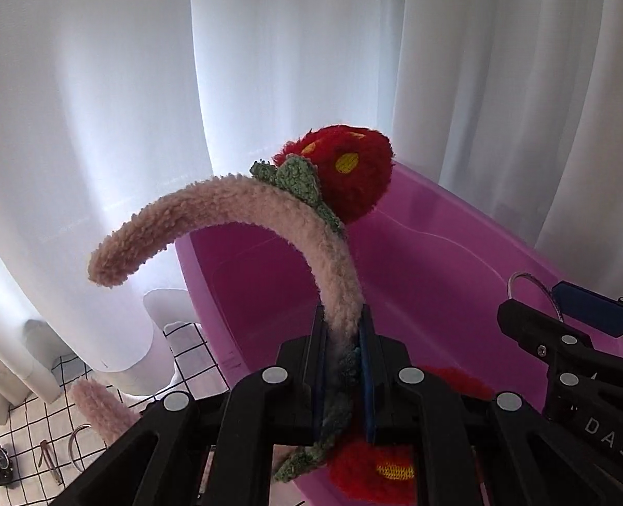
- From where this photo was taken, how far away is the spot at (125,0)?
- 15.4 cm
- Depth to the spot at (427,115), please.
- 32.4 cm
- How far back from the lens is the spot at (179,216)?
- 10.3 cm
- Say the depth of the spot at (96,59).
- 18.1 cm
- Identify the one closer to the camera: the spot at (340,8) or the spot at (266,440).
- the spot at (266,440)
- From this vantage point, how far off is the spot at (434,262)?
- 34.2 cm
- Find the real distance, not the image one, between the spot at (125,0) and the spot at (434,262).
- 39.9 cm
